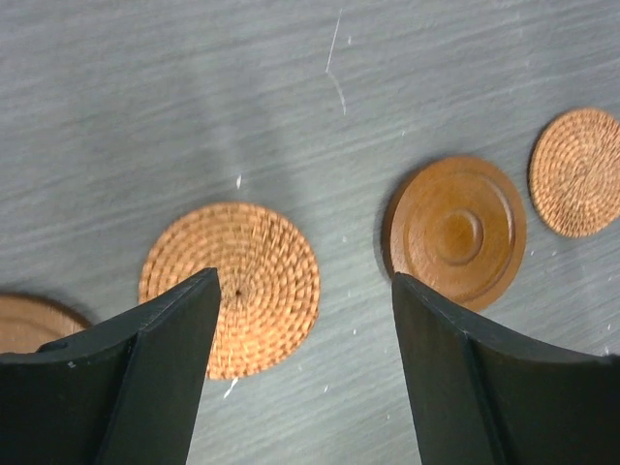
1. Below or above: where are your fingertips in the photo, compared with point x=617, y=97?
Below.
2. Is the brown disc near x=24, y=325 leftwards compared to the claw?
Yes.
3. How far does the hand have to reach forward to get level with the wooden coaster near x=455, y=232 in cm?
8.5
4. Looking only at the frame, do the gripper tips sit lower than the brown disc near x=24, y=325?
No.
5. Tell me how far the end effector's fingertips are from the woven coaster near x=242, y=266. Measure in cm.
8.5
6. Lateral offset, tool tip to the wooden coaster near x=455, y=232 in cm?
10.2 to the right
